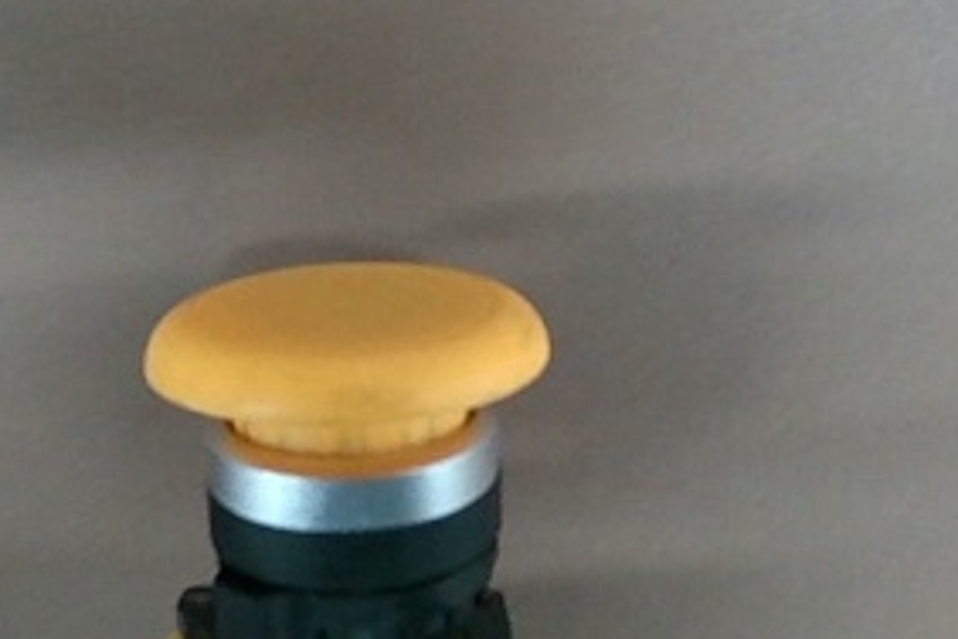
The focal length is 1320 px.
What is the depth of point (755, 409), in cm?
17.5
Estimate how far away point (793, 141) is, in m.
0.17
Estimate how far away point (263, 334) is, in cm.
12.3
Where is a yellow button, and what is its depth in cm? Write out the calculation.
Position in the image: (361, 358)
Opposite edges: (147, 358), (545, 358)
Size in the image = 545 - 147 = 398 px
Actual size ~ 3.7 cm
Distance from the camera = focal length * actual size / size in the image = 1320 * 3.7 / 398 = 12.3 cm
